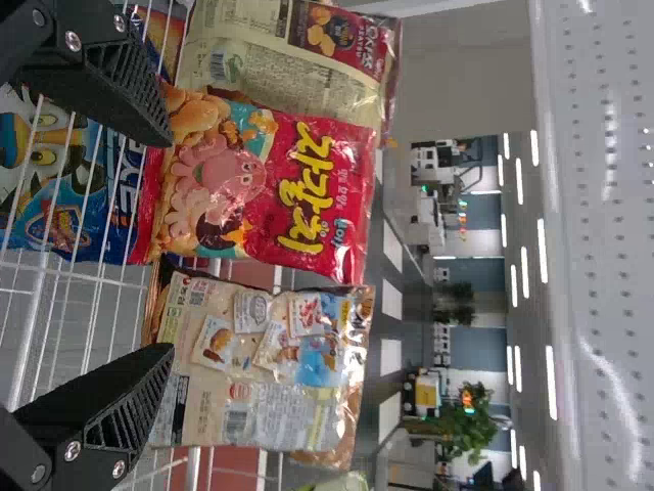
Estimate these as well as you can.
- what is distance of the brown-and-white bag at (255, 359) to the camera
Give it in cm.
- 34.4 cm
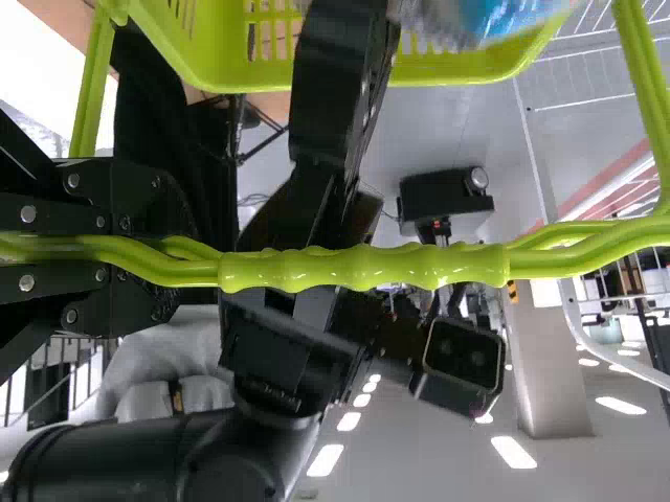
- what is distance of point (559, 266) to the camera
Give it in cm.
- 13.9 cm
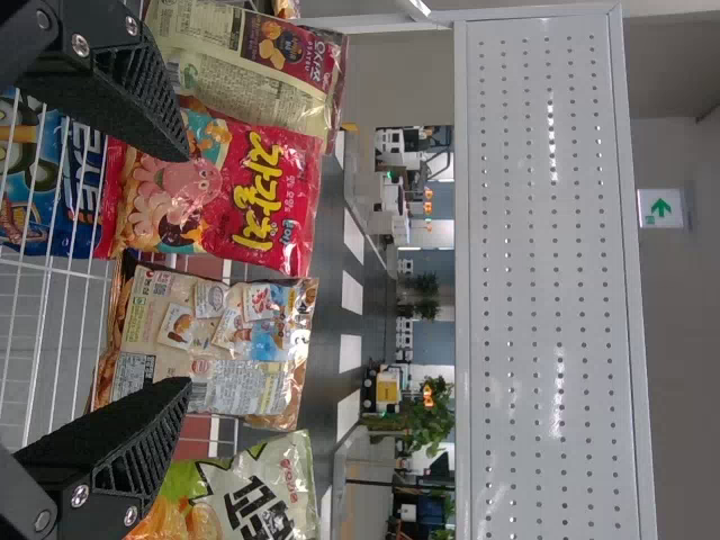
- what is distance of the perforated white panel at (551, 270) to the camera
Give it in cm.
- 47.1 cm
